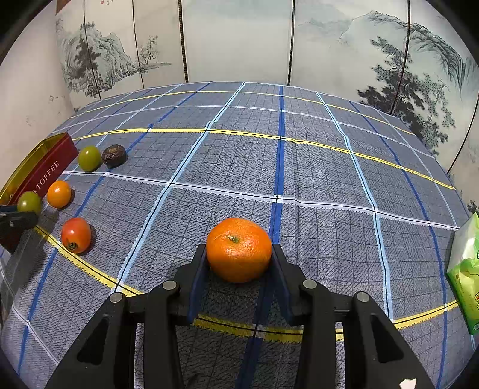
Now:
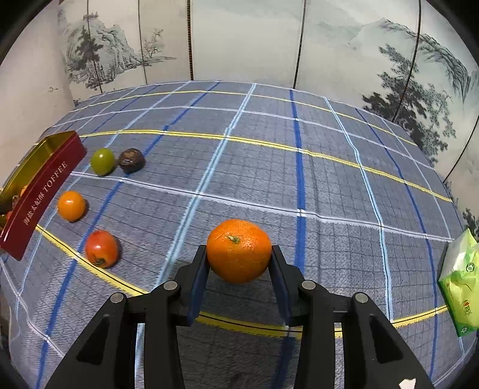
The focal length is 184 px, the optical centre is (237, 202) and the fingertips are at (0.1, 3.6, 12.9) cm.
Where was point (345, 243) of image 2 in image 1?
[331, 228]
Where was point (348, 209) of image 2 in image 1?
[335, 193]
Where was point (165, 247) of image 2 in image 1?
[134, 233]
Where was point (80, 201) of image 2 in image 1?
[65, 190]
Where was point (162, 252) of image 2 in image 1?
[130, 239]
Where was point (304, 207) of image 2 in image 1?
[282, 192]
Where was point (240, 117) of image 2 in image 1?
[224, 112]
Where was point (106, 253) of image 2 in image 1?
[79, 239]
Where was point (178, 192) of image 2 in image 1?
[153, 182]
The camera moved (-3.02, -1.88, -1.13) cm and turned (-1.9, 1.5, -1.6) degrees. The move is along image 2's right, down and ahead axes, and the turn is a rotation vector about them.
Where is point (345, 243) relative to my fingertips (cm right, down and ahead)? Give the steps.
Same point in image 1: (331, 228)
Lens distortion: too large to triangulate
Depth by eye ≈ 15.2 cm
Right of the camera ≈ 10.4 cm
Down from the camera ≈ 3.9 cm
Offset = (right, down, depth) - fingertips = (10.4, 3.9, 15.2) - (0.1, 3.6, 12.9) = (10.3, 0.3, 2.3) cm
Between the fingers? no
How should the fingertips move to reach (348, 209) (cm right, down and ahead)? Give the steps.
Same point in image 1: (335, 193)
Lens distortion: too large to triangulate
Depth by eye ≈ 17.8 cm
Right of the camera ≈ 12.4 cm
Down from the camera ≈ 0.7 cm
Offset = (right, down, depth) - fingertips = (12.4, 0.7, 17.8) - (0.1, 3.6, 12.9) = (12.3, -2.9, 4.9) cm
Between the fingers? no
